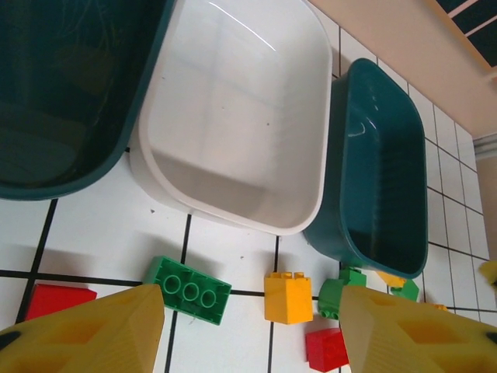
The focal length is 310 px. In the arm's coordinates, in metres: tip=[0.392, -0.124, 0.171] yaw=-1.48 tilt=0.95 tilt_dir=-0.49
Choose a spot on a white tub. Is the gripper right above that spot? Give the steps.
White tub: at (233, 116)
Going straight down, the gripper lands at: (113, 286)
Gap right in the image: about 0.094 m
Gap up in the image: about 0.161 m
Image right, in the arm's axes = (cos(yaw), sin(yaw)) = (cos(-1.48), sin(-1.48)) = (0.091, -0.996)
Image up, in the arm's axes = (-sin(yaw), cos(yaw)) = (0.996, 0.091)
Move = gap right * image right + gap up * image up = 0.094 * (0.091, -0.996) + 0.161 * (0.996, 0.091) = (0.169, -0.079) m
Target = tip + move = (0.392, -0.124) + (0.169, -0.079) = (0.561, -0.203) m
Distance to move = sqrt(0.169^2 + (-0.079)^2) = 0.187 m
Lined up (within 0.02 m)? 0.187 >= 0.02, so no
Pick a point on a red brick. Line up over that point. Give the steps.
Red brick: at (326, 348)
Going straight down, the gripper lands at: (113, 286)
Gap right in the image: about 0.196 m
Gap up in the image: about -0.059 m
Image right, in the arm's axes = (cos(yaw), sin(yaw)) = (cos(-1.48), sin(-1.48)) = (0.091, -0.996)
Image up, in the arm's axes = (-sin(yaw), cos(yaw)) = (0.996, 0.091)
Move = gap right * image right + gap up * image up = 0.196 * (0.091, -0.996) + (-0.059) * (0.996, 0.091) = (-0.041, -0.201) m
Target = tip + move = (0.392, -0.124) + (-0.041, -0.201) = (0.351, -0.325) m
Distance to move = sqrt((-0.041)^2 + (-0.201)^2) = 0.205 m
Lined up before moving (within 0.02 m)? 0.205 >= 0.02, so no
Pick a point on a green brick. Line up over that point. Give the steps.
Green brick: at (188, 289)
Going straight down, the gripper lands at: (113, 286)
Gap right in the image: about 0.052 m
Gap up in the image: about -0.002 m
Image right, in the arm's axes = (cos(yaw), sin(yaw)) = (cos(-1.48), sin(-1.48)) = (0.091, -0.996)
Image up, in the arm's axes = (-sin(yaw), cos(yaw)) = (0.996, 0.091)
Move = gap right * image right + gap up * image up = 0.052 * (0.091, -0.996) + (-0.002) * (0.996, 0.091) = (0.003, -0.052) m
Target = tip + move = (0.392, -0.124) + (0.003, -0.052) = (0.395, -0.176) m
Distance to move = sqrt(0.003^2 + (-0.052)^2) = 0.052 m
Lined up before moving (within 0.02 m)? 0.052 >= 0.02, so no
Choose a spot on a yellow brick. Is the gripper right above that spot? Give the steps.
Yellow brick: at (287, 296)
Going straight down, the gripper lands at: (113, 286)
Gap right in the image: about 0.139 m
Gap up in the image: about -0.009 m
Image right, in the arm's axes = (cos(yaw), sin(yaw)) = (cos(-1.48), sin(-1.48)) = (0.091, -0.996)
Image up, in the arm's axes = (-sin(yaw), cos(yaw)) = (0.996, 0.091)
Move = gap right * image right + gap up * image up = 0.139 * (0.091, -0.996) + (-0.009) * (0.996, 0.091) = (0.004, -0.139) m
Target = tip + move = (0.392, -0.124) + (0.004, -0.139) = (0.396, -0.263) m
Distance to move = sqrt(0.004^2 + (-0.139)^2) = 0.139 m
Lined up (within 0.02 m)? 0.139 >= 0.02, so no
